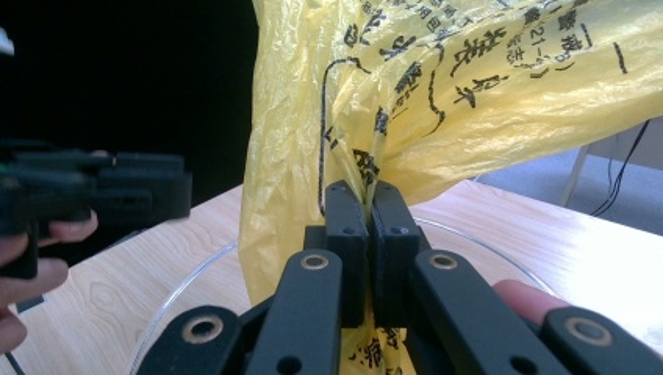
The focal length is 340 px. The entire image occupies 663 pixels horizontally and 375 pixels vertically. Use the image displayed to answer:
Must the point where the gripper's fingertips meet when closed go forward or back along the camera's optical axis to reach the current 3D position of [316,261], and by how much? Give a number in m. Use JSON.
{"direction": "back", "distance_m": 0.039}

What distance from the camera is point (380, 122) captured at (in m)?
0.100

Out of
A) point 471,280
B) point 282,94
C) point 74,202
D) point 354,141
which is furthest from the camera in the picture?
point 74,202

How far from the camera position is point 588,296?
33.8 centimetres

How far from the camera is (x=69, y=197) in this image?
153 millimetres

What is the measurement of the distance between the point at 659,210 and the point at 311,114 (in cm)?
197.1

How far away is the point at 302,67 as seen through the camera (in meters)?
0.128

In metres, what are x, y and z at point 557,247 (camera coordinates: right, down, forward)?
(0.270, 0.072, 0.401)

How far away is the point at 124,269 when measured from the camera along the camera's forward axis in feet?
1.252

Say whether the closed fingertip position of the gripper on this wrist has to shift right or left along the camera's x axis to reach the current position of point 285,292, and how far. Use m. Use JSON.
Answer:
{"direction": "left", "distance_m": 0.017}

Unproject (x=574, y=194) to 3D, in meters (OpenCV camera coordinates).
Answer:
(1.133, 0.034, 1.566)

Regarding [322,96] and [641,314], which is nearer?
[322,96]

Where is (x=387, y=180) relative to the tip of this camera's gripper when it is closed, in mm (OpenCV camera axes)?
(12, -9, 13)

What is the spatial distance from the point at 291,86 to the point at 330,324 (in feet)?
0.318

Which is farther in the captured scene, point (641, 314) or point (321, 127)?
point (641, 314)

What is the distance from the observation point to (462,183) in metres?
0.536

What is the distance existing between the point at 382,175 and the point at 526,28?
6.2 cm

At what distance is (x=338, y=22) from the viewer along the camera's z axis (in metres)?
0.122

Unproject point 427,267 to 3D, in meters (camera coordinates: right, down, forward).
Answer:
(0.020, 0.016, 0.069)

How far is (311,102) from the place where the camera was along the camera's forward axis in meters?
0.122

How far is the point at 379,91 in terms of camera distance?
0.102 m

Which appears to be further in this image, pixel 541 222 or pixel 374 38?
pixel 541 222

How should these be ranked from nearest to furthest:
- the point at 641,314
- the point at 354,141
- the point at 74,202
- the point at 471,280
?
the point at 471,280
the point at 354,141
the point at 74,202
the point at 641,314

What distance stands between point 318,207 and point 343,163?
19 mm

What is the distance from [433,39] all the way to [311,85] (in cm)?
4.4

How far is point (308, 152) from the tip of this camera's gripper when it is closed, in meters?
0.026

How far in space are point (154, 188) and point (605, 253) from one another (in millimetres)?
470
